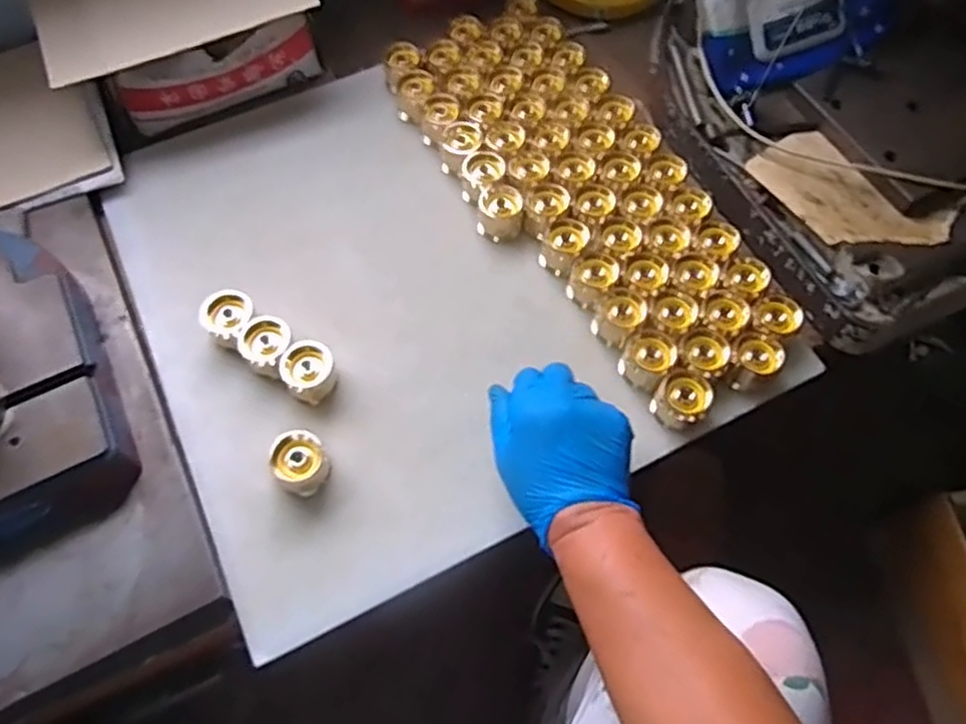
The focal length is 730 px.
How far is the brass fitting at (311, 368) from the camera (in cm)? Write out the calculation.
Endpoints: (307, 339), (307, 404)
Actual size ≈ 5.3 cm
Apparent size = 404 - 339 = 65 px
Distance = focal length * actual size / apparent size = 730 * 5.3 / 65 = 59.5 cm
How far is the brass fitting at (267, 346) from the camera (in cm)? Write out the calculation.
Endpoints: (276, 317), (255, 372)
Actual size ≈ 4.9 cm
Apparent size = sqrt((276 - 255)^2 + (372 - 317)^2) = 59 px
Distance = focal length * actual size / apparent size = 730 * 4.9 / 59 = 60.6 cm
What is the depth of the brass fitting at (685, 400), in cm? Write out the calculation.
Endpoints: (698, 374), (665, 426)
Actual size ≈ 4.9 cm
Apparent size = sqrt((698 - 665)^2 + (426 - 374)^2) = 62 px
Distance = focal length * actual size / apparent size = 730 * 4.9 / 62 = 57.7 cm
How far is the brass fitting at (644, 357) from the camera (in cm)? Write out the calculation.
Endpoints: (664, 334), (627, 381)
Actual size ≈ 4.9 cm
Apparent size = sqrt((664 - 627)^2 + (381 - 334)^2) = 60 px
Distance = focal length * actual size / apparent size = 730 * 4.9 / 60 = 59.6 cm
